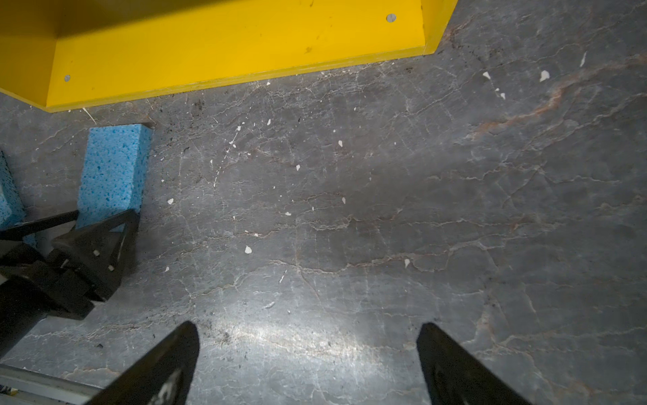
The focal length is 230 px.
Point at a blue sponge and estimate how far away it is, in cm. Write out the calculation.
Position in the image: (113, 178)
Endpoints: (82, 172), (144, 181)
Apparent size = √((144 - 82)² + (181 - 172)²) = 63 px
Physical size ≈ 7.7 cm
Depth = focal length × physical size / apparent size = 230 × 7.7 / 63 = 28.1 cm
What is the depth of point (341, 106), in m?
0.244
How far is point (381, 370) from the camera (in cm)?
20.2
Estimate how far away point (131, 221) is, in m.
0.256
